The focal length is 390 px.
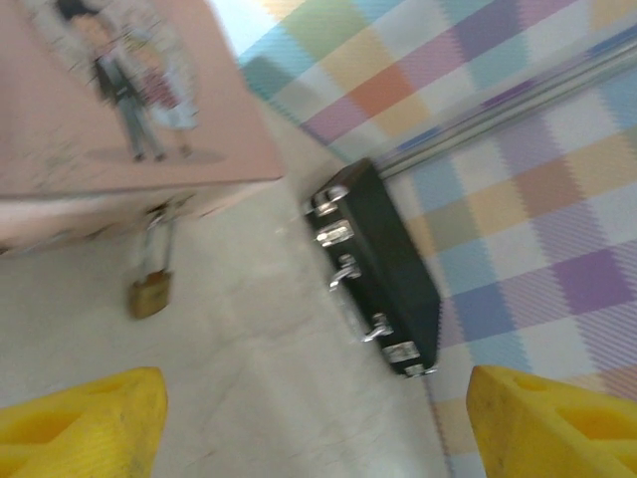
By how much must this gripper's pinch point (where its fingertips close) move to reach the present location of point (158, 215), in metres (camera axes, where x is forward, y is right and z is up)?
(0.151, -0.097, 0.051)

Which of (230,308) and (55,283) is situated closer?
(55,283)

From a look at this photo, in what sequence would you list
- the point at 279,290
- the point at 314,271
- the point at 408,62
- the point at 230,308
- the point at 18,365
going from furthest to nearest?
the point at 408,62
the point at 314,271
the point at 279,290
the point at 230,308
the point at 18,365

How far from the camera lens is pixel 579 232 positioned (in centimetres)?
64.4

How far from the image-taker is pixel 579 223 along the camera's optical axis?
0.647 meters

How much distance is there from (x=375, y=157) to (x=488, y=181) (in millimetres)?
225

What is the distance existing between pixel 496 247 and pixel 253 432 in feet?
1.867

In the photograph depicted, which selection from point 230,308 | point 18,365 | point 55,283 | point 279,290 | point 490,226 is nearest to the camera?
point 18,365

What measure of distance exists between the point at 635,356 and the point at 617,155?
0.318 metres

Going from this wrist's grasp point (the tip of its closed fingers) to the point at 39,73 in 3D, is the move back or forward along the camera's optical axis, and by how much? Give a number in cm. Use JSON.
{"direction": "forward", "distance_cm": 8.4}

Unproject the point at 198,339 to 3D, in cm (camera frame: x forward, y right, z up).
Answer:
(30.6, -8.9, -7.7)

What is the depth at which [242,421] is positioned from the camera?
31.1 cm

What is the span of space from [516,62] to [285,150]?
0.420m

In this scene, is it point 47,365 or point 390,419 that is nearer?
point 47,365

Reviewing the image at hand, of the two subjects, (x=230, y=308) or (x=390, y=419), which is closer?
(x=230, y=308)

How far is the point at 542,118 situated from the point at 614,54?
13.4 centimetres

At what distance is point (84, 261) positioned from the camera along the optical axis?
0.251m

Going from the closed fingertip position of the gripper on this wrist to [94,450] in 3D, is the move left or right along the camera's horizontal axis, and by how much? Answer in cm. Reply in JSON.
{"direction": "left", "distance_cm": 3.7}

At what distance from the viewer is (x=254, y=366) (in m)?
0.344

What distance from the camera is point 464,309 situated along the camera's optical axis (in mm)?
717

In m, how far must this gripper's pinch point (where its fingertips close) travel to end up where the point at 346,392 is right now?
0.391

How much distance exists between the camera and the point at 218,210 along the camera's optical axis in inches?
13.69

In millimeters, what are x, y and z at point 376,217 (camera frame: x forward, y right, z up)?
(565, 92, 33)

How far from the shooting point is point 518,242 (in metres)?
0.693

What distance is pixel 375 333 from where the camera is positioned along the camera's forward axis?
0.526m

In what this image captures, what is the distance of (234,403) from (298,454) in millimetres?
88

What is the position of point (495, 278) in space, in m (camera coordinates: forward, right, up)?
(0.701, 0.329, -0.069)
